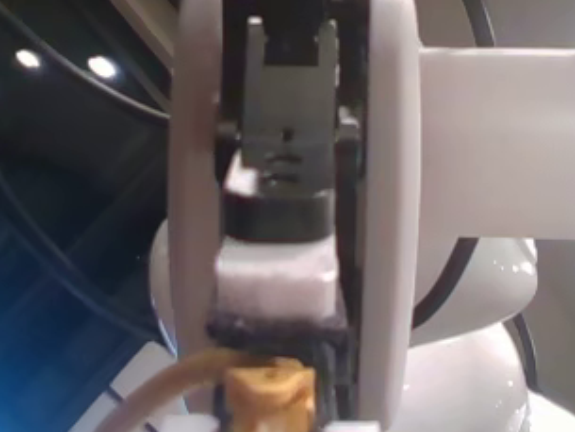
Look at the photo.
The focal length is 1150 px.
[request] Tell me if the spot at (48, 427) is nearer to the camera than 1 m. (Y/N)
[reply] N
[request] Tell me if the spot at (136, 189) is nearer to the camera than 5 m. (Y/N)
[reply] Y
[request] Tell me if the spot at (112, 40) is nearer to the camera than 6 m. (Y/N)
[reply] Y
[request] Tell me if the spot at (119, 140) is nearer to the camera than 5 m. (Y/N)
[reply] Y
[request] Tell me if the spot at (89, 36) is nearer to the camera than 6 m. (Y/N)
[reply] Y
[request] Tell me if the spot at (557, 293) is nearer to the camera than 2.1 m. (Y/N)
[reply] N
